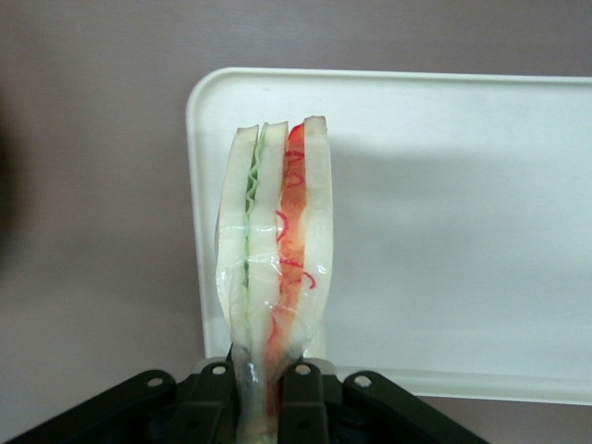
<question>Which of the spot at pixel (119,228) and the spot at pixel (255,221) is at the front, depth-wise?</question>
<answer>That would be the spot at pixel (255,221).</answer>
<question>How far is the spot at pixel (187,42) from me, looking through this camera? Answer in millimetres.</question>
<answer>I'd say 241 mm.</answer>
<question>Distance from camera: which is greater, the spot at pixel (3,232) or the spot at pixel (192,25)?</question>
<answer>The spot at pixel (3,232) lies farther out.</answer>
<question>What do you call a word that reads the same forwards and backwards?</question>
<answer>It's called a palindrome.</answer>
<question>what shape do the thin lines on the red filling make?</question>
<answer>Curved squiggles</answer>
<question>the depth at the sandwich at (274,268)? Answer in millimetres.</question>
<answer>I'd estimate 138 mm.</answer>
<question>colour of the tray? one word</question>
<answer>White</answer>
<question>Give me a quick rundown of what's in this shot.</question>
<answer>A black gripper is holding a plastic-wrapped sandwich wedge with its layers facing the camera. Behind it is a shallow rectangular tray with nothing else in it, sitting on a plain surface.</answer>
